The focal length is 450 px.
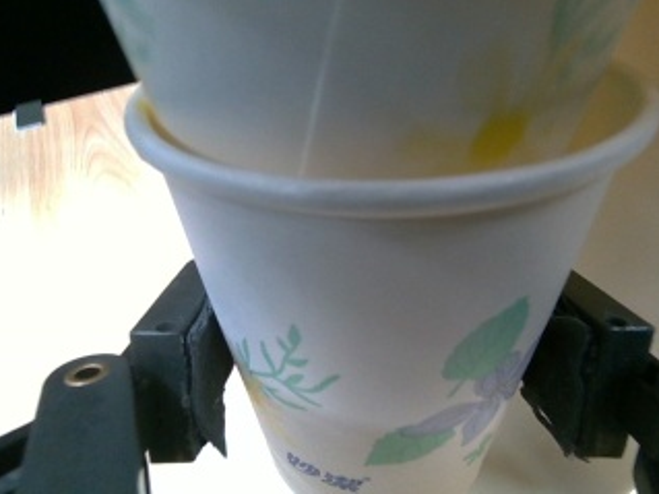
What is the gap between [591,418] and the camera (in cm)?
6.9

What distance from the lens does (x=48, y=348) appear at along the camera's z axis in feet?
0.634

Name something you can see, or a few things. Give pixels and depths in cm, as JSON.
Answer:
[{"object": "bottom paper cup", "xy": [391, 309], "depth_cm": 4.7}]

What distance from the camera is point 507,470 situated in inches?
5.45

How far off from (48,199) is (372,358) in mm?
291

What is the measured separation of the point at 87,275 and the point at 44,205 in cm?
8.1

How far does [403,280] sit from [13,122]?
1.394ft

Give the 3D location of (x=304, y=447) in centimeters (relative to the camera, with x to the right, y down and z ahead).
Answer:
(-0.4, 3.3, 7.4)

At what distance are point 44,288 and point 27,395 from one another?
0.062 metres

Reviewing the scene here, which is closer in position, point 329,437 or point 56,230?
point 329,437

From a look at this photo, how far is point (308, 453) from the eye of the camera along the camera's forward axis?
0.074 meters

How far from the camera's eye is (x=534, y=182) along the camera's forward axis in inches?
1.51

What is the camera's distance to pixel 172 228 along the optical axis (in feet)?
0.821

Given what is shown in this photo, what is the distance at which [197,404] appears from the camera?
6.9 centimetres

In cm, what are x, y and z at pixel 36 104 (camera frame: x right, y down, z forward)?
(-25.3, -12.3, 38.6)

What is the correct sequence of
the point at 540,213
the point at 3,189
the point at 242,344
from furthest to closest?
the point at 3,189 → the point at 242,344 → the point at 540,213

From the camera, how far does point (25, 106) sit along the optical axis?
0.385 metres

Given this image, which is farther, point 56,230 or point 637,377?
point 56,230
